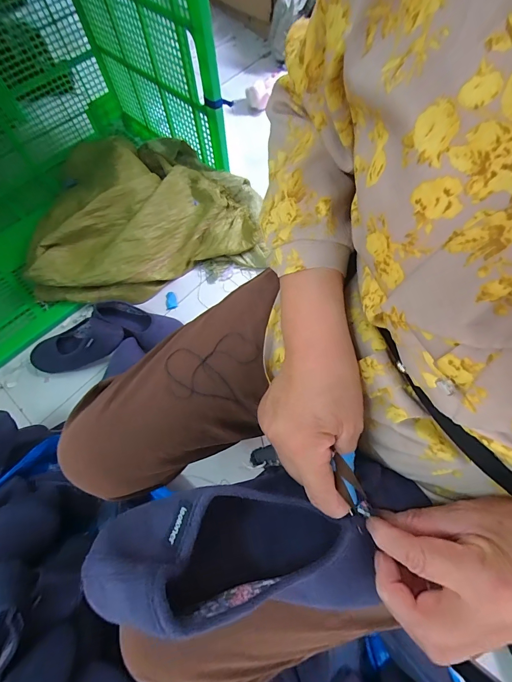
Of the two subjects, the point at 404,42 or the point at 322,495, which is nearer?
the point at 404,42

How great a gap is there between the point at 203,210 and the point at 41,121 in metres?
0.618

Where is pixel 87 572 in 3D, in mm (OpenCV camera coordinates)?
(-110, 151, 222)

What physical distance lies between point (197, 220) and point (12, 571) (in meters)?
0.846

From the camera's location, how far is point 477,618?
0.628ft

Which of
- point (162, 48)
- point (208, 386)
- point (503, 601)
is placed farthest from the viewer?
point (162, 48)

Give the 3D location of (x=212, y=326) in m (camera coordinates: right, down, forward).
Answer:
(-0.045, -0.015, 0.356)

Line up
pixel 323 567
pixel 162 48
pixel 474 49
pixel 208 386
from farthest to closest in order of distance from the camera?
pixel 162 48 → pixel 208 386 → pixel 323 567 → pixel 474 49

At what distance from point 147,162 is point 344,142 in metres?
0.932

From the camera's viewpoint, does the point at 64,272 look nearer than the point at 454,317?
No

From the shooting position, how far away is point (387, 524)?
0.238 m

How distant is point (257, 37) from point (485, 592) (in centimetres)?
205.4

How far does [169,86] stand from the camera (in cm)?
93.1

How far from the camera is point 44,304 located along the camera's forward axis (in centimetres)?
92.6

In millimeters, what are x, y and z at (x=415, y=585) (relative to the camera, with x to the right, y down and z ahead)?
(104, 160, 223)

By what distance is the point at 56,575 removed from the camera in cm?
50.8

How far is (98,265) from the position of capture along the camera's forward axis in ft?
2.927

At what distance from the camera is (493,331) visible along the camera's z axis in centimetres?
16.2

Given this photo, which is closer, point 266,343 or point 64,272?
point 266,343

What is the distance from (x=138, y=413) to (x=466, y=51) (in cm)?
32.0

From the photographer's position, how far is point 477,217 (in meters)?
0.159

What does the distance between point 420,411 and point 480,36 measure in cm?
21.1

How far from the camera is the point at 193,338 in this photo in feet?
1.153
